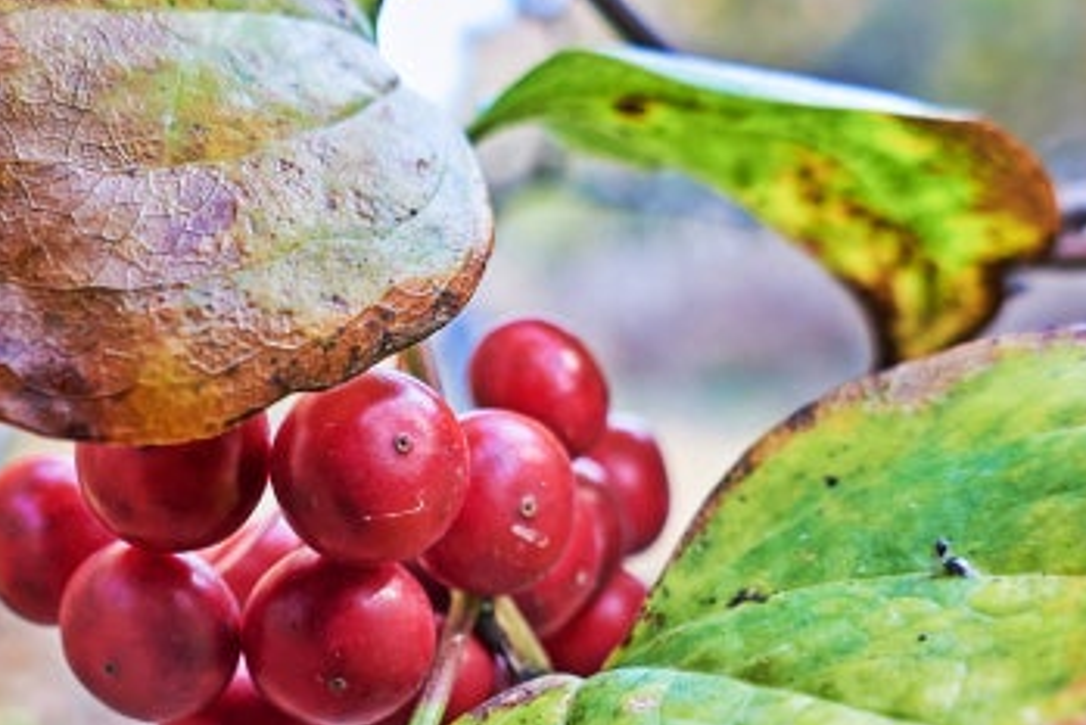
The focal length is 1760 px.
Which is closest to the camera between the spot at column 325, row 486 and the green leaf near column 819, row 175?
The spot at column 325, row 486
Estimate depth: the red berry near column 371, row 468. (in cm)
7.7 centimetres
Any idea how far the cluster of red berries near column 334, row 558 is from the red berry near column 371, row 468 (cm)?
0.7 centimetres
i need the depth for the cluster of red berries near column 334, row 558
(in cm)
8.3 centimetres
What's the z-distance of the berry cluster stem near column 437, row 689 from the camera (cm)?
8.3 centimetres
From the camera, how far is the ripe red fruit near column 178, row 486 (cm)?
8.0 centimetres
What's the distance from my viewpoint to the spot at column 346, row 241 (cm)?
6.8 centimetres
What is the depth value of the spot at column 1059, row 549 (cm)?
6.7 centimetres
